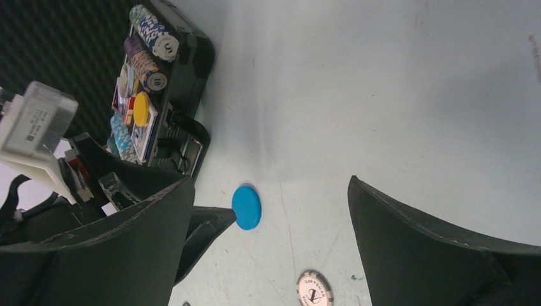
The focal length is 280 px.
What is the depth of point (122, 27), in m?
0.487
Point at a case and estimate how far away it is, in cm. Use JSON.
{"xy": [185, 57], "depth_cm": 34.4}
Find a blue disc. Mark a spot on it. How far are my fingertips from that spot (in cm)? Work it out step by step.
Where the fingertips would meet: pixel (269, 184), depth ~ 14.9 cm
Blue disc: pixel (246, 207), depth ~ 31.5 cm
Forward = object depth - fingertip depth = 31.5 - 14.9 = 16.6 cm
Right of the fingertips ~ -2.8 cm
Down from the fingertips ~ 4.5 cm
Total distance = sqrt(forward**2 + right**2 + down**2) = sqrt(16.6**2 + (-2.8)**2 + 4.5**2) = 17.4 cm
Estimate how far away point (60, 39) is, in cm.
47.5
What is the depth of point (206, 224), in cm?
23.5
